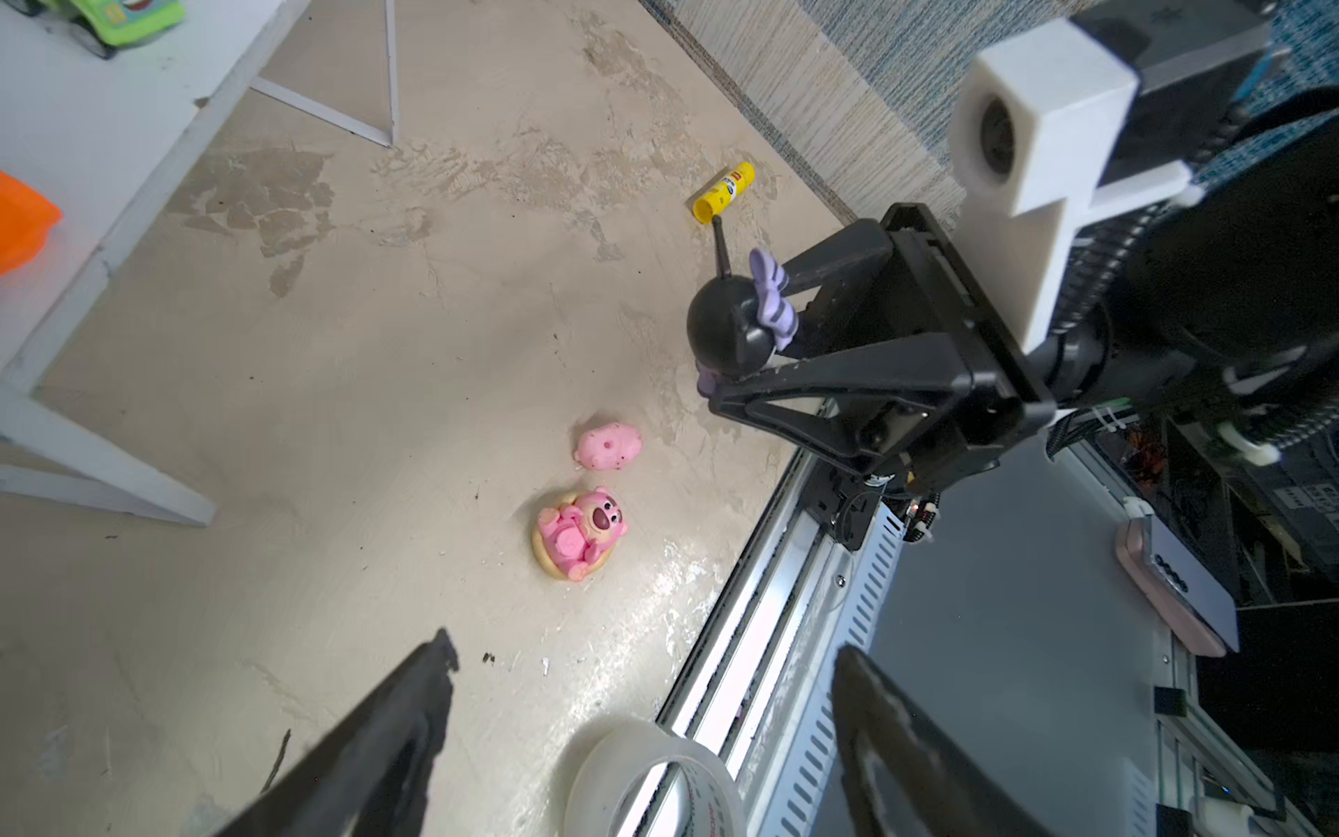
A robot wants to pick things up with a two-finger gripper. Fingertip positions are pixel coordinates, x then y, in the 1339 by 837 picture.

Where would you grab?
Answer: [[601, 417], [610, 485]]

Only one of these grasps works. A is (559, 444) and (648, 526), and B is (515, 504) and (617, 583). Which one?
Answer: B

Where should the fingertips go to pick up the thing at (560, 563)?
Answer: [[554, 484], [596, 589]]

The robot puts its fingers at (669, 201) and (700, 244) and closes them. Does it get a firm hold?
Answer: No

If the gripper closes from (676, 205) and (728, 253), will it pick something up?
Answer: No

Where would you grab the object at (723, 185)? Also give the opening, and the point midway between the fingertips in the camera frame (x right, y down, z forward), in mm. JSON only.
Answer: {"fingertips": [[701, 188], [732, 216]], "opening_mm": 44, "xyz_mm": [81, -206, 511]}

